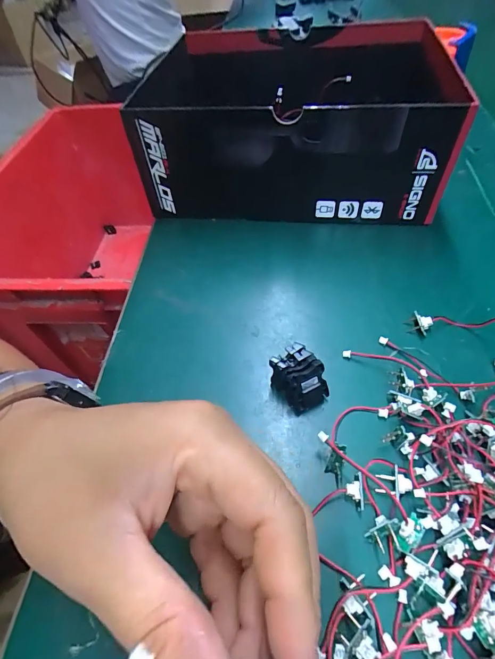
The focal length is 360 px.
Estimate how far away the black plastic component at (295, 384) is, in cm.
19.8
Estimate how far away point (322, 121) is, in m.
0.29
